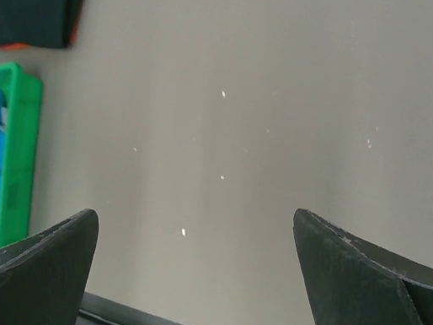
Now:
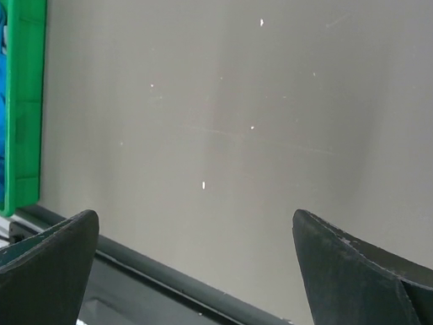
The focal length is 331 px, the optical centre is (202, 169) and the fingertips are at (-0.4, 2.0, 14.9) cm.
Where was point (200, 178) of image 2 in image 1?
[181, 227]
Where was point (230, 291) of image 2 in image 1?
out of view
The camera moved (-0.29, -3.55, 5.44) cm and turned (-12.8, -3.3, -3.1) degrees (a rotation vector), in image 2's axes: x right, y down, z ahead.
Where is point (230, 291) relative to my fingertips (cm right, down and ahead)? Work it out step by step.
Match in image 1: out of view, so can't triangulate
Depth by eye ≈ 38.4 cm
Right of the camera = (x − centre x) × depth ÷ focal length = (230 − 202) × 38.4 ÷ 331 = 3.2 cm
Down from the camera = (y − centre y) × depth ÷ focal length = (291 − 169) × 38.4 ÷ 331 = 14.2 cm
Offset = (right, down, depth) − fingertips = (3.2, 14.2, 38.4) − (-0.4, 2.0, 14.9) = (3.6, 12.2, 23.5) cm
Between the fingers? no
